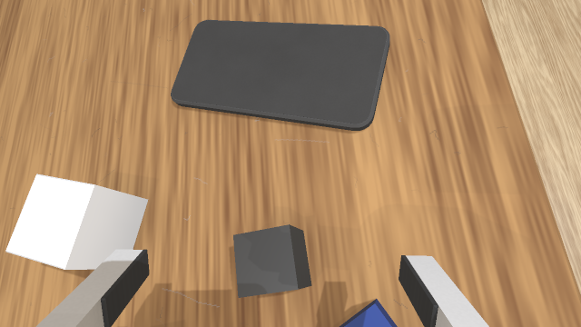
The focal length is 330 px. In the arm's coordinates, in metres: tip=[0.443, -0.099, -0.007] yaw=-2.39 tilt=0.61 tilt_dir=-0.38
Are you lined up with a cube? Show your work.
Cube: at (270, 261)
Spot straight below the gripper: (321, 265)
Offset right in the image ≈ -0.019 m
Offset up in the image ≈ 0.001 m
Image right, in the arm's axes = (cos(yaw), sin(yaw)) = (cos(-2.39), sin(-2.39)) = (-0.731, -0.683)
Image up, in the arm's axes = (-sin(yaw), cos(yaw)) = (0.683, -0.731)
Move = offset right × image right + offset up × image up = -0.019 × (-0.731, -0.683) + 0.001 × (0.683, -0.731) = (0.015, 0.012) m
Target = tip + move = (0.443, -0.099) + (0.015, 0.012) = (0.458, -0.087) m
Length of the move = √(0.015² + 0.012²) = 0.019 m
Lined up (within 0.02 m)? 0.019 < 0.02, so yes
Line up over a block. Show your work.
Block: at (75, 223)
Spot straight below the gripper: (321, 265)
Offset right in the image ≈ -0.129 m
Offset up in the image ≈ 0.019 m
Image right, in the arm's axes = (cos(yaw), sin(yaw)) = (cos(-2.39), sin(-2.39)) = (-0.731, -0.683)
Image up, in the arm's axes = (-sin(yaw), cos(yaw)) = (0.683, -0.731)
Move = offset right × image right + offset up × image up = -0.129 × (-0.731, -0.683) + 0.019 × (0.683, -0.731) = (0.107, 0.074) m
Target = tip + move = (0.443, -0.099) + (0.107, 0.074) = (0.550, -0.025) m
Length of the move = √(0.107² + 0.074²) = 0.130 m
Lined up already (within 0.02 m)? 0.130 ≥ 0.02, so no
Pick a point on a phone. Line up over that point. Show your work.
Phone: at (285, 71)
Spot straight below the gripper: (321, 265)
Offset right in the image ≈ -0.022 m
Offset up in the image ≈ 0.123 m
Image right, in the arm's axes = (cos(yaw), sin(yaw)) = (cos(-2.39), sin(-2.39)) = (-0.731, -0.683)
Image up, in the arm's axes = (-sin(yaw), cos(yaw)) = (0.683, -0.731)
Move = offset right × image right + offset up × image up = -0.022 × (-0.731, -0.683) + 0.123 × (0.683, -0.731) = (0.100, -0.075) m
Target = tip + move = (0.443, -0.099) + (0.100, -0.075) = (0.543, -0.174) m
Length of the move = √(0.100² + (-0.075)²) = 0.125 m
Lined up already (within 0.02 m)? 0.125 ≥ 0.02, so no
